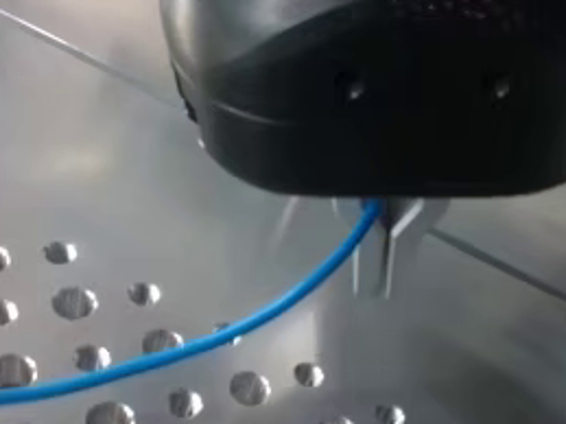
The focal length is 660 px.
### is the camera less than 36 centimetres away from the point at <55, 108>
yes

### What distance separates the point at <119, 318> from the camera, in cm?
14.1 centimetres

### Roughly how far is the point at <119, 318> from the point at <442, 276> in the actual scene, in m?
0.088 metres

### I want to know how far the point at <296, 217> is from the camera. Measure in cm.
18.1 centimetres

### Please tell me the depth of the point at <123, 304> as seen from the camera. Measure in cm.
14.4 centimetres

